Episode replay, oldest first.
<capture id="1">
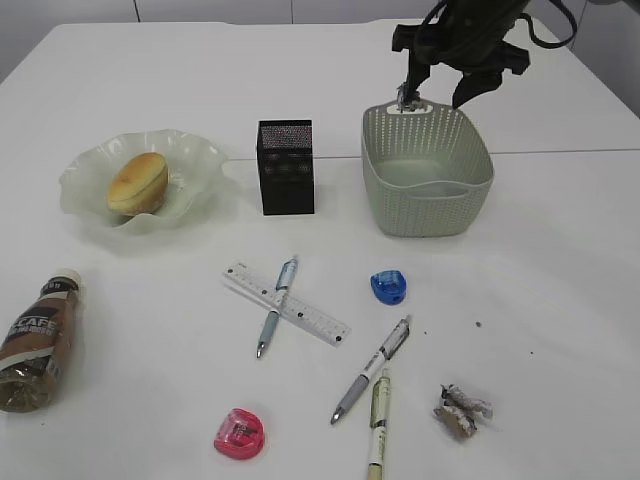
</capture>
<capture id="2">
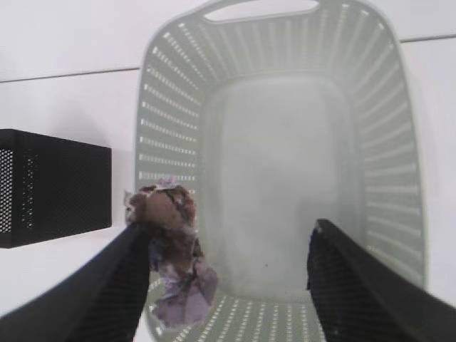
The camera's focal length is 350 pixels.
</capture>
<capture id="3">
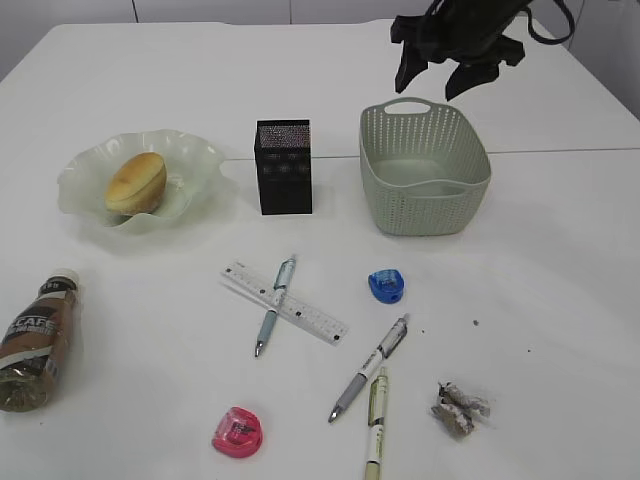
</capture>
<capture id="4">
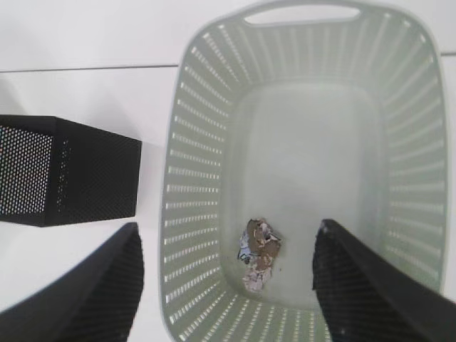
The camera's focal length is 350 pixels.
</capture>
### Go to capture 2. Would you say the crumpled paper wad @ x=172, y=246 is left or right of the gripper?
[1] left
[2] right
[1]

